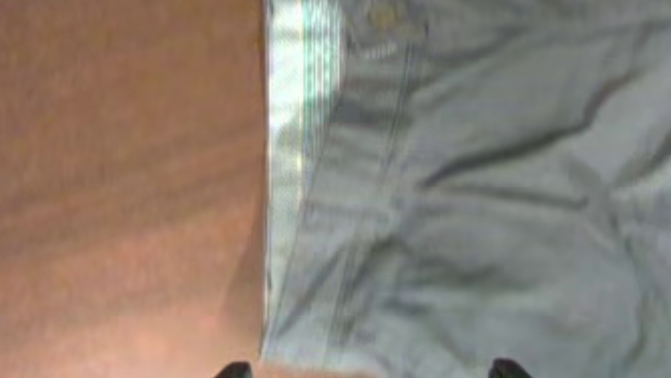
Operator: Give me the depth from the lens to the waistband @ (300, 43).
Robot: 37.0cm
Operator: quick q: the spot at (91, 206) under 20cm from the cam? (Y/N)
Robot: N
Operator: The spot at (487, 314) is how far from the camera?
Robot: 38.4cm
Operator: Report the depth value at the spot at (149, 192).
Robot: 38.7cm
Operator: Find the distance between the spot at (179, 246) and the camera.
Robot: 39.0cm
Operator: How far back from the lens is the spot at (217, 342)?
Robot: 39.6cm
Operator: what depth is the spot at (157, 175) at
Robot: 38.6cm
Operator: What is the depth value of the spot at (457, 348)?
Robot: 38.8cm
